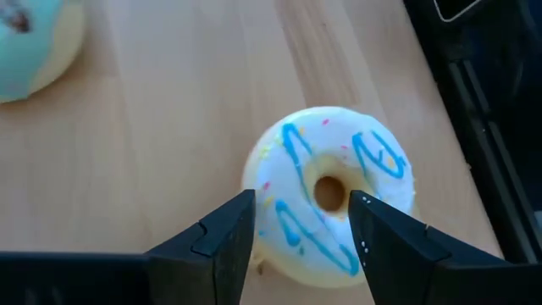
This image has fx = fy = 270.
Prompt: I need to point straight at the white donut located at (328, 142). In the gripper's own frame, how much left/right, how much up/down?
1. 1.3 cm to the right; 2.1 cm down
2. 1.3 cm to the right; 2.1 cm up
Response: 2. 1.3 cm to the right; 2.1 cm up

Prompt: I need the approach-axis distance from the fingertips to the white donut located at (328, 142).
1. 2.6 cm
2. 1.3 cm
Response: 2. 1.3 cm

